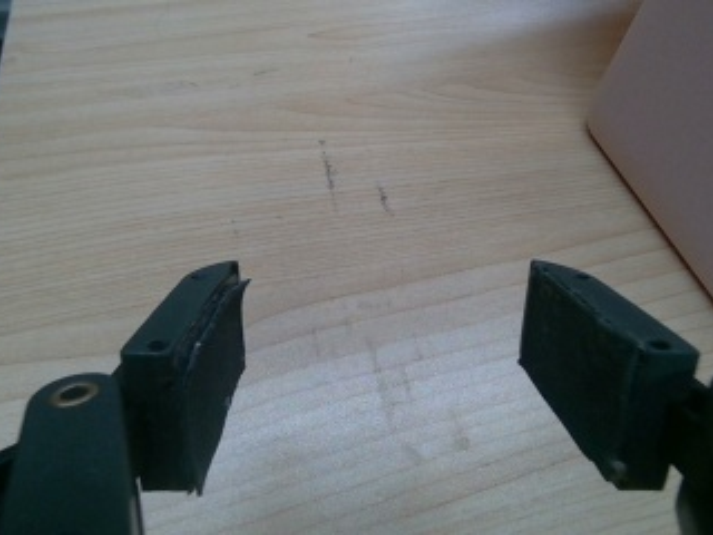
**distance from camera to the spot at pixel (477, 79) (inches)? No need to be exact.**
Around 10 inches

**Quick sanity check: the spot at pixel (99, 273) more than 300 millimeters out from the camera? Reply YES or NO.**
NO

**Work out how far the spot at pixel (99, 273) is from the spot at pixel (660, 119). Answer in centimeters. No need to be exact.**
Around 23 centimeters

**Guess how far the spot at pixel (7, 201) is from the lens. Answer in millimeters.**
Around 199 millimeters

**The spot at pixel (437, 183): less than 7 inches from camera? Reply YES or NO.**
NO

